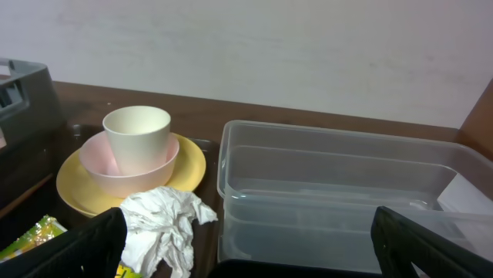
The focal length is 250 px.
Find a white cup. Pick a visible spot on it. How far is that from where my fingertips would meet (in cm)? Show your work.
Where the fingertips would meet: pixel (243, 229), depth: about 9.5 cm
White cup: pixel (135, 124), depth: about 32.2 cm
Forward = object depth - fingertip depth = 32.2 - 9.5 = 22.7 cm
Right of the fingertips: about -14.0 cm
Down from the fingertips: about -5.2 cm
Total distance = sqrt(forward^2 + right^2 + down^2) = sqrt(22.7^2 + (-14.0)^2 + (-5.2)^2) = 27.2 cm
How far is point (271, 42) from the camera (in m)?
0.55
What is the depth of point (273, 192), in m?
0.35
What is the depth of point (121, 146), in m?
0.28
